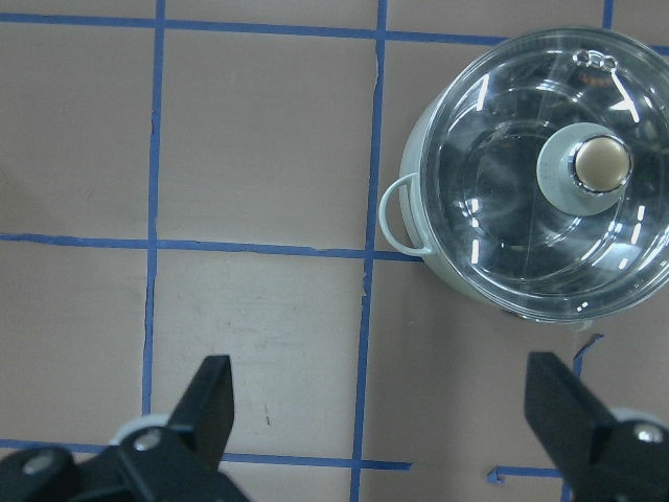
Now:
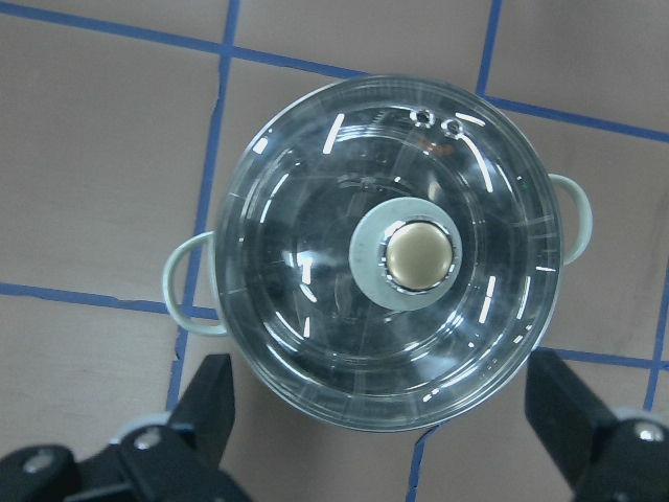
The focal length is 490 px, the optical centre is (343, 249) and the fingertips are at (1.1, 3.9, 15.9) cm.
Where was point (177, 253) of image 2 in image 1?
[387, 194]
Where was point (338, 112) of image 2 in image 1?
[507, 63]
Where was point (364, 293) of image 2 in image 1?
[550, 205]
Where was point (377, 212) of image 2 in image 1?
[555, 139]
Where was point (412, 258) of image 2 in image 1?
[597, 165]
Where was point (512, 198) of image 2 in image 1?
[661, 124]
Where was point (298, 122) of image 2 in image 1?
[477, 74]
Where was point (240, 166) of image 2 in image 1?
[436, 118]
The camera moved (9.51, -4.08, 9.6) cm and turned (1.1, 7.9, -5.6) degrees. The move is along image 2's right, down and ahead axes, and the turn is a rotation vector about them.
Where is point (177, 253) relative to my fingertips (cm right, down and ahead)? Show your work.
Match in image 1: (387, 194)
Lens distortion: small
Without the rotation = (387, 194) rotated by (-1.1, -7.9, 5.6) degrees = (324, 205)
Disparity in x = 324 - 177 = 147 px
Pixels from centre = 324 - 343 = -19 px
Depth = (focal length * move right - pixels from centre * move ahead) / disparity = (490 * 9.51 - (-19) * 9.6) / 147 = (4659.9 - (-182.4)) / 147 = 4842.3 / 147 = 32.9 cm
Right of the camera = (x - centre x) * depth / focal length = (177 - 343) * 32.9 / 490 = -11.1 cm
Down from the camera = (y - centre y) * depth / focal length = (253 - 249) * 32.9 / 490 = 0.3 cm
From the fingertips = (right, down, depth) - fingertips = (-11.1, 0.3, 32.9) - (1.1, 3.9, 15.9) = (-12.2, -3.6, 17.0) cm
Between the fingers? no
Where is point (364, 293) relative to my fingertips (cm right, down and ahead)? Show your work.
Match in image 1: (550, 205)
Lens distortion: small
Without the rotation = (550, 205) rotated by (-1.1, -7.9, 5.6) degrees = (477, 233)
Disparity in x = 477 - 364 = 113 px
Pixels from centre = 477 - 343 = 134 px
Depth = (focal length * move right - pixels from centre * move ahead) / disparity = (490 * 9.51 - 134 * 9.6) / 113 = (4659.9 - 1286.4) / 113 = 3373.5 / 113 = 29.9 cm
Right of the camera = (x - centre x) * depth / focal length = (364 - 343) * 29.9 / 490 = 1.3 cm
Down from the camera = (y - centre y) * depth / focal length = (293 - 249) * 29.9 / 490 = 2.7 cm
From the fingertips = (right, down, depth) - fingertips = (1.3, 2.7, 29.9) - (1.1, 3.9, 15.9) = (0.2, -1.2, 14.0) cm
Between the fingers? no
